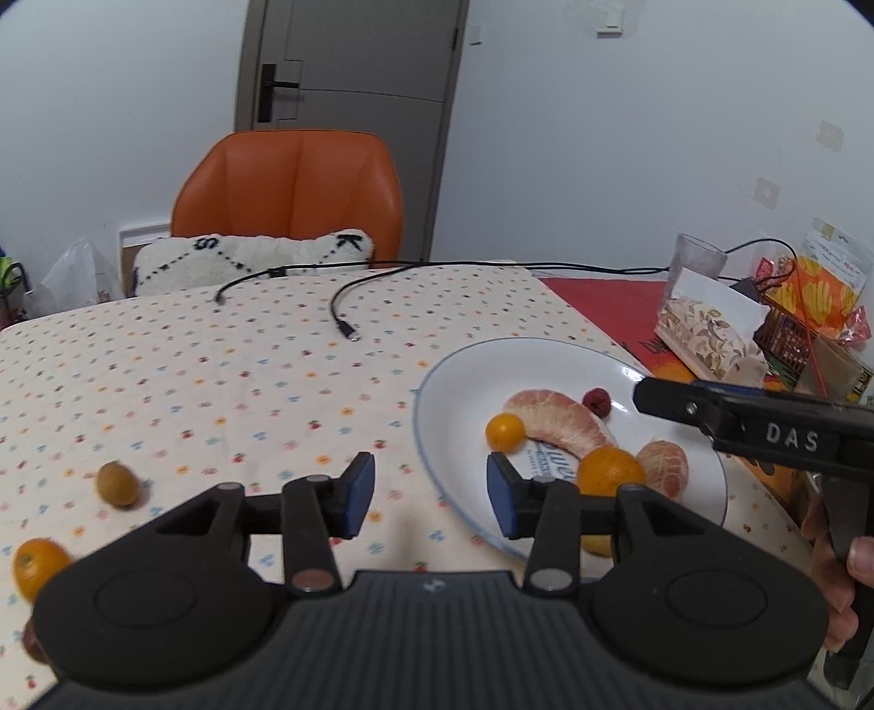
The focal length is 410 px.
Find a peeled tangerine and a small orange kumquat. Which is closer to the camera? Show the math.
Peeled tangerine: at (664, 467), depth ≈ 22.4 cm
Small orange kumquat: at (506, 432), depth ≈ 24.7 cm
Depths: 22.4 < 24.7
Closer: peeled tangerine
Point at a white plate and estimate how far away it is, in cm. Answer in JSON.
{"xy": [547, 350], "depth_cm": 31.1}
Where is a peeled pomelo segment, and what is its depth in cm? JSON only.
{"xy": [557, 424], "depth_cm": 26.1}
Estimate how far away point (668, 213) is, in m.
0.780
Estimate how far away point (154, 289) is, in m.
0.601
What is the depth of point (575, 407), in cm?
26.8
